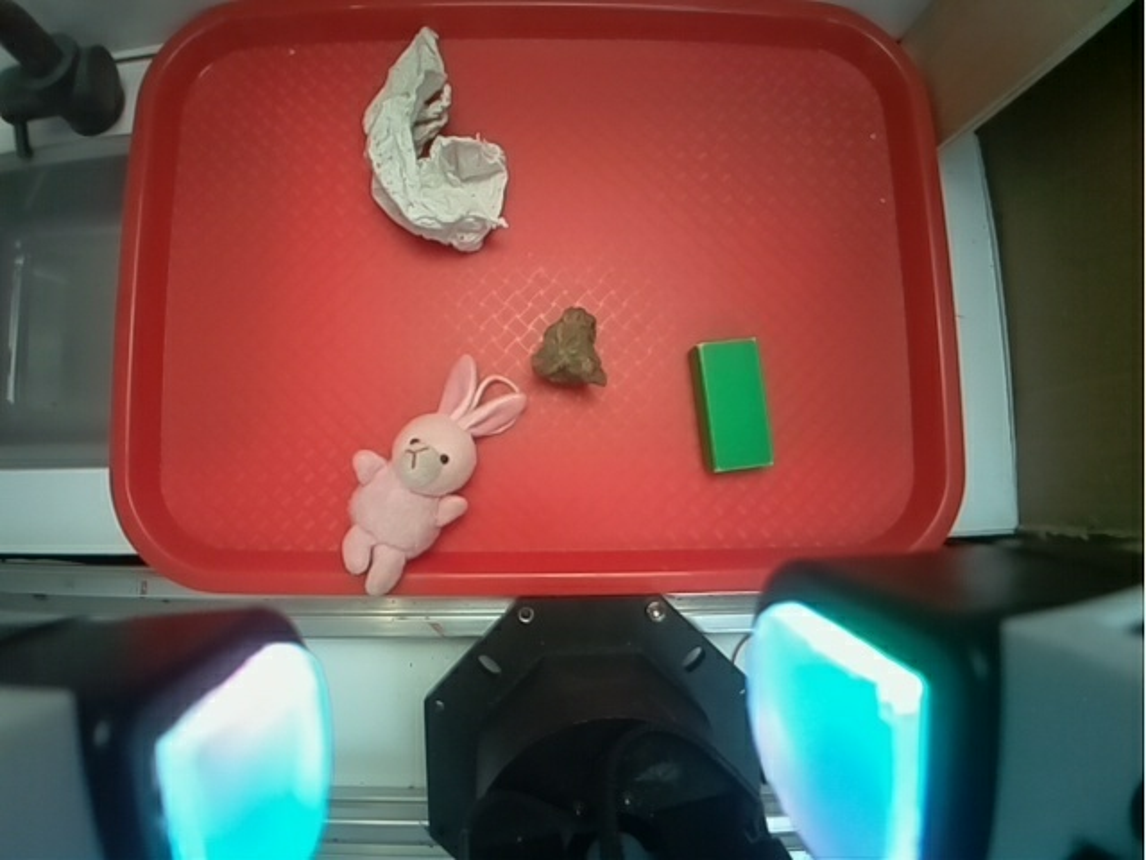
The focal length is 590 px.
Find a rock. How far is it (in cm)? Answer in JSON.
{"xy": [570, 348], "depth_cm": 25.9}
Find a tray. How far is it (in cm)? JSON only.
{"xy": [538, 556], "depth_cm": 27.9}
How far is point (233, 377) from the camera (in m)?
0.281
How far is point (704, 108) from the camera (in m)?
0.298
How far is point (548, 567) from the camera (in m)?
0.271
